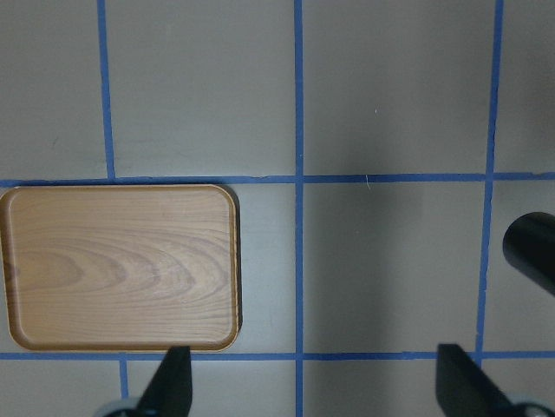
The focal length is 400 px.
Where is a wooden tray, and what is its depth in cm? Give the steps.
Position in the image: (114, 267)
Edge pixels: (119, 186), (120, 350)
Size in pixels = √((120 − 119)² + (350 − 186)²) = 164 px
Physical size ≈ 22.5 cm
Distance from the camera = focal length × physical size ÷ size in pixels = 400 × 22.5 ÷ 164 = 54.9 cm
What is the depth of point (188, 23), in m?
0.495
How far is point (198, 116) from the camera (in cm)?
51.0
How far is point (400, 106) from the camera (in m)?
0.505
